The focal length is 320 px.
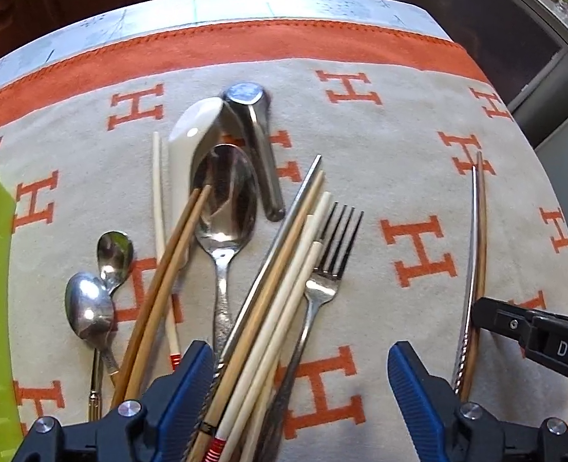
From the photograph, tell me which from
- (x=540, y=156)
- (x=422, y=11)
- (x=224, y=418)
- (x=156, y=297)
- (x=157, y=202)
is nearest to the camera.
(x=224, y=418)

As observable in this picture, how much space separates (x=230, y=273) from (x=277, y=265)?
0.093 feet

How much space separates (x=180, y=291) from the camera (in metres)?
0.178

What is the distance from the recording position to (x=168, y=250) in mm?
179

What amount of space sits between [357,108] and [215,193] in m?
0.144

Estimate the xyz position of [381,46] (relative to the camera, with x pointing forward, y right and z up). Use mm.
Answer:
(297, 105, 209)

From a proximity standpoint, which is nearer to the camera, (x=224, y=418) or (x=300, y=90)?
(x=224, y=418)

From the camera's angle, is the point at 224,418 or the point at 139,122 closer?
the point at 224,418

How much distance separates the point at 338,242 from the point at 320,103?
4.84 inches

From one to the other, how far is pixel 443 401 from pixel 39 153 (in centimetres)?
31.6

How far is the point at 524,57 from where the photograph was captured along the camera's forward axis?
45.8 cm

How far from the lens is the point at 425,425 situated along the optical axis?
6.4 centimetres

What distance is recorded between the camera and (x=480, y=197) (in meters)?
0.227

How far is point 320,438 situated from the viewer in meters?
0.151

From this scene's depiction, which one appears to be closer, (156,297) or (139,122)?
(156,297)

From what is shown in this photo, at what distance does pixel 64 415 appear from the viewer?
139 mm

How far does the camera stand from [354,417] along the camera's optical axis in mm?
158

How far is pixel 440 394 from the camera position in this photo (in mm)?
70

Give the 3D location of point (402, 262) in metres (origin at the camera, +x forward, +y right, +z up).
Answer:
(0.199, 0.079, -0.020)

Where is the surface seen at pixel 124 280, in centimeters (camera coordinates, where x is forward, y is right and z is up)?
(17.6, -9.9, -2.8)

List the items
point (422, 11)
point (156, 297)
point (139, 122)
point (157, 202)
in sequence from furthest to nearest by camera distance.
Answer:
point (422, 11), point (139, 122), point (157, 202), point (156, 297)

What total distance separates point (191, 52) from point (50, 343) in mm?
275

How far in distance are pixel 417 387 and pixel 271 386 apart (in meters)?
0.102
